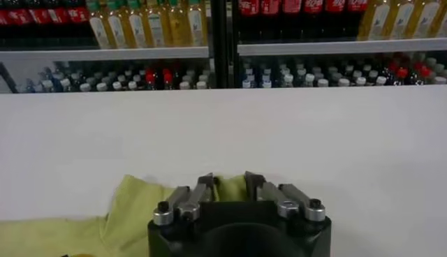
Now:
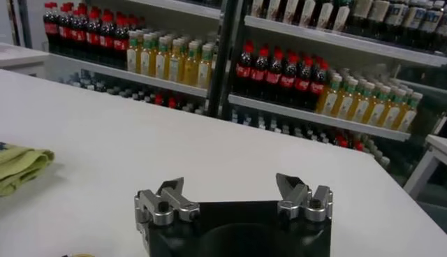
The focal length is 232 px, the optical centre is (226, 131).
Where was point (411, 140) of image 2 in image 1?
out of view
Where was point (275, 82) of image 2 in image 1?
[297, 10]
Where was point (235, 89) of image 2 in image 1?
[244, 35]
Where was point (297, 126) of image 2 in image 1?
[331, 63]
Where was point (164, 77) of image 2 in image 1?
[148, 45]
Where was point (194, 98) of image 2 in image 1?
[194, 61]
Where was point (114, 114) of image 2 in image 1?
[69, 129]
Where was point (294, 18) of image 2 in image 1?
out of view
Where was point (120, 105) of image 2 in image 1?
[80, 108]
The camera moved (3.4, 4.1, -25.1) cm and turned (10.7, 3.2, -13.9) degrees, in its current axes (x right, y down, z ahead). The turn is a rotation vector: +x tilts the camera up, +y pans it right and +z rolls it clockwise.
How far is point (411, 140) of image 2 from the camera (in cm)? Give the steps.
Match in image 1: out of view, so can't triangulate
Estimated depth: about 108.2 cm
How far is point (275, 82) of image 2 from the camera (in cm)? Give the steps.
Match in image 1: (297, 10)
Lens distortion: small
With the camera's turn undone = (297, 10) rotated by (-10.7, -3.2, 13.9) degrees = (299, 79)
Disparity in x = 299 - 275 = 24 px
Pixels from centre = 299 - 226 = 73 px
Depth = (focal length * move right - pixels from centre * move ahead) / disparity = (232 * 3.4 - 73 * (-25.1)) / 24 = (788.8 - (-1832.3)) / 24 = 2621.1 / 24 = 109.2 cm
